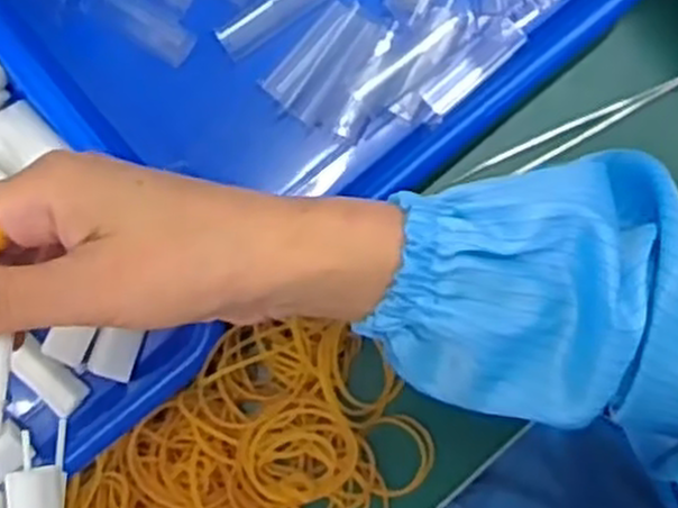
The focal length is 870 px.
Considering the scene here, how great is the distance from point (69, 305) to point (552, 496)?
289 mm

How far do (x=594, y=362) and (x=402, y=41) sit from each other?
0.170m

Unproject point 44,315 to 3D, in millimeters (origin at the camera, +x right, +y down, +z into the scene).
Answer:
(-94, 20, 270)

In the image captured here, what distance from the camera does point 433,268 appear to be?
277mm

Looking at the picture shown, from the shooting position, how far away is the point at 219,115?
38.8 cm

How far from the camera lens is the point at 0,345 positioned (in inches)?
11.13

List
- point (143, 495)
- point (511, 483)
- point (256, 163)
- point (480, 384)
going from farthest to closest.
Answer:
point (511, 483) → point (256, 163) → point (143, 495) → point (480, 384)

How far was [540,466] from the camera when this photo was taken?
481 mm

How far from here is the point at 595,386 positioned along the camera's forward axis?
0.950 ft

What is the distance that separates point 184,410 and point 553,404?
15.3cm

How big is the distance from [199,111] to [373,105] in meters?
0.078

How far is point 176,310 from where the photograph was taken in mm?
263

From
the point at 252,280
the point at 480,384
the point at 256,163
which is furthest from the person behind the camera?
the point at 256,163

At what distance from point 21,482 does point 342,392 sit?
14.2 centimetres

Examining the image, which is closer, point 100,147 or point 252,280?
point 252,280

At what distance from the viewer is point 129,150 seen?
379 mm

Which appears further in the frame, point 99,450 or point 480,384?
point 99,450

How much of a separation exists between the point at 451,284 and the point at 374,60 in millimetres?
143

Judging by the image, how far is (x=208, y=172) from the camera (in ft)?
1.263

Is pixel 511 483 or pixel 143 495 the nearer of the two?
pixel 143 495

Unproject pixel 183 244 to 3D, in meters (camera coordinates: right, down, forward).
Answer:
(-0.047, -0.003, 0.257)

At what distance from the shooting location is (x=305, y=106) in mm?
387

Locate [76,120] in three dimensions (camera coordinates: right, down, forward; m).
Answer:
(-0.116, -0.059, 0.376)
